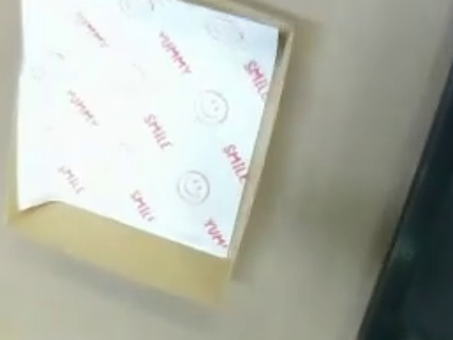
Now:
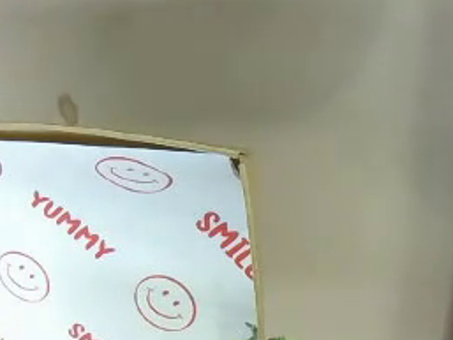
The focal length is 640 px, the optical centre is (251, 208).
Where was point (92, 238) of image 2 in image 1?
moved
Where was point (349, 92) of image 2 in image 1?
out of view
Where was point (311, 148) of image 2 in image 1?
out of view
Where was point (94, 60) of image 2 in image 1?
out of view
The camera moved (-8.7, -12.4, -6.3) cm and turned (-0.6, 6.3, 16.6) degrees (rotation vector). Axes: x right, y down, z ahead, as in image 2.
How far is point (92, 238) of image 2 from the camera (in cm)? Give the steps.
In image 1: it moved, so can't triangulate
Estimated depth ≈ 15.1 cm
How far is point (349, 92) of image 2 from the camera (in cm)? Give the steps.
In image 1: out of view, so can't triangulate
Estimated depth ≈ 31.7 cm
